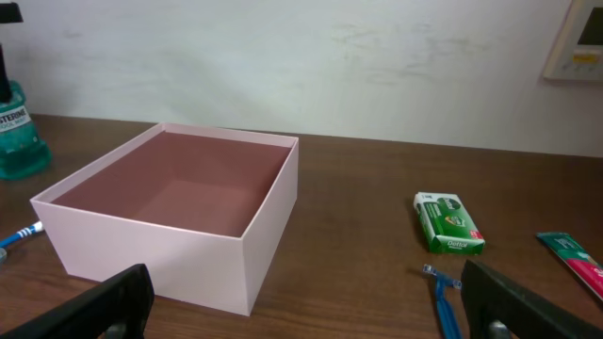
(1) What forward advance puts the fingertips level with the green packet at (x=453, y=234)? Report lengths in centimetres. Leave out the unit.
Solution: 20.3
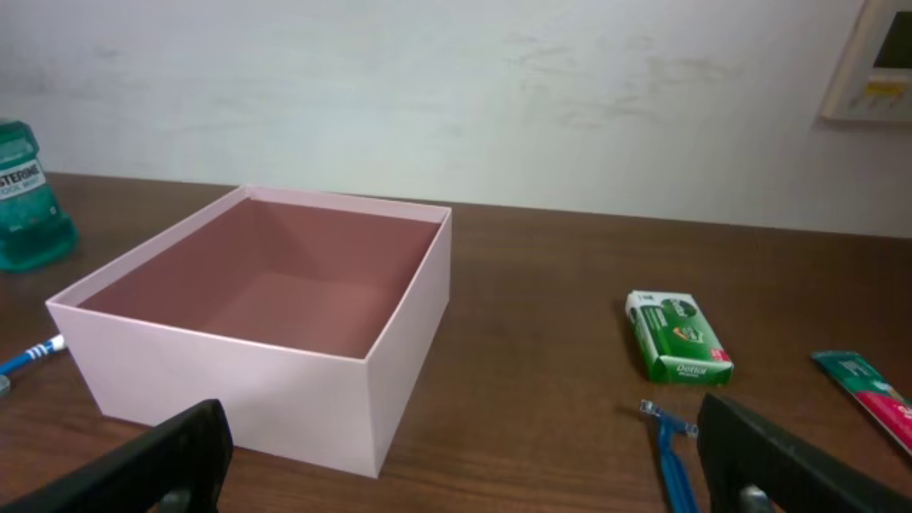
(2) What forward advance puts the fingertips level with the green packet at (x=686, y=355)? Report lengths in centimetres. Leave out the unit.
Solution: 20.4
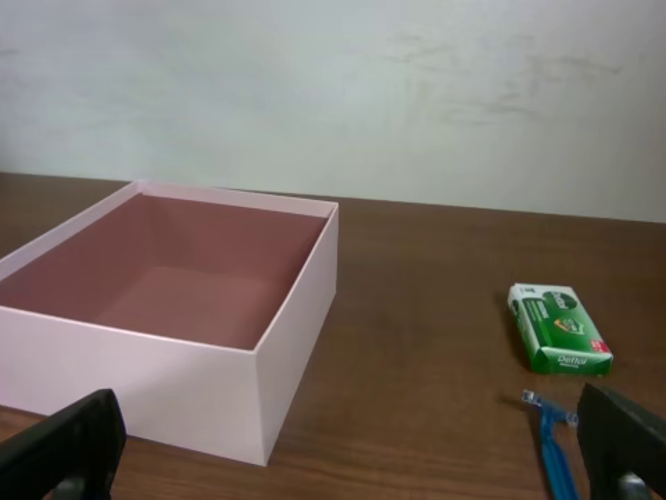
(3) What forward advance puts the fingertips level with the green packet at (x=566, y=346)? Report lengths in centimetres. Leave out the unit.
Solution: 20.4
